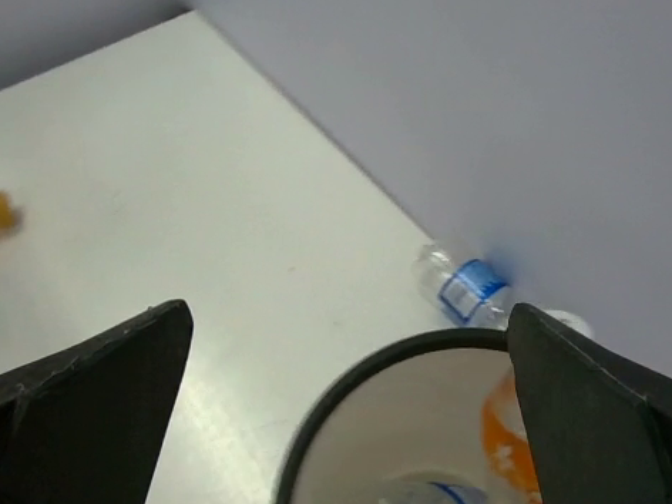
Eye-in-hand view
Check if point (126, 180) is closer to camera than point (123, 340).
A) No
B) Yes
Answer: A
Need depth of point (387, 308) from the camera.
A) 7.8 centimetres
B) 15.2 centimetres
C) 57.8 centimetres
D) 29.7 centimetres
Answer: C
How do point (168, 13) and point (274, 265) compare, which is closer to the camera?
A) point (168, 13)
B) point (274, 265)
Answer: B
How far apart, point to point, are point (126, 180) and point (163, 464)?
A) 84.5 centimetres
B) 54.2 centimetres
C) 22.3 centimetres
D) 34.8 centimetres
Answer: D
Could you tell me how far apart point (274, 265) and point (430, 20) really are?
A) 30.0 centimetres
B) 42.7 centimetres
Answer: A
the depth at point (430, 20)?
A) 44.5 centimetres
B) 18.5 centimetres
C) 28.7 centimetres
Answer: A
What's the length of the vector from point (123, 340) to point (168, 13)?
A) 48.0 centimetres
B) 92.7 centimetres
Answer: B
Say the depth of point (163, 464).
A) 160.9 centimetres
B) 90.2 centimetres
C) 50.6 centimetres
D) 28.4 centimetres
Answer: C
